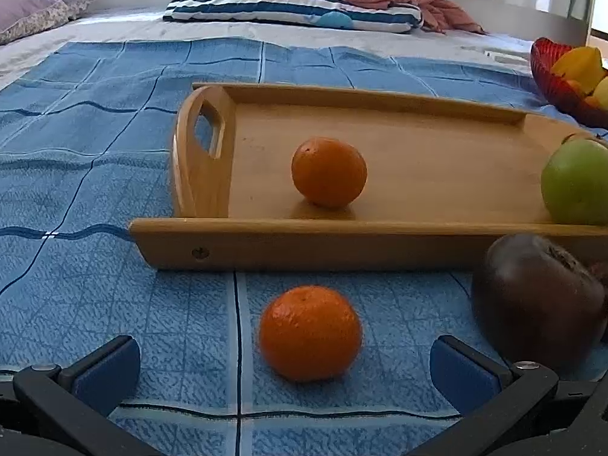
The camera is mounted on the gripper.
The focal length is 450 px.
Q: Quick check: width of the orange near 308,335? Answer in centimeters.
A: 3.6 cm, roughly.
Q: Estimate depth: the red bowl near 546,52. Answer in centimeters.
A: Roughly 61.1 cm.
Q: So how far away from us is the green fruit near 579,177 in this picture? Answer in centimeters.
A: Somewhere near 23.3 cm.
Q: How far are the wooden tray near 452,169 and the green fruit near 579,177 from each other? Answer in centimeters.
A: Approximately 10.7 cm.
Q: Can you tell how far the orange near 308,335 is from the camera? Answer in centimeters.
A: Its depth is about 14.8 cm.
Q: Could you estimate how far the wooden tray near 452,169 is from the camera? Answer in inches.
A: Looks like 12.8 in.
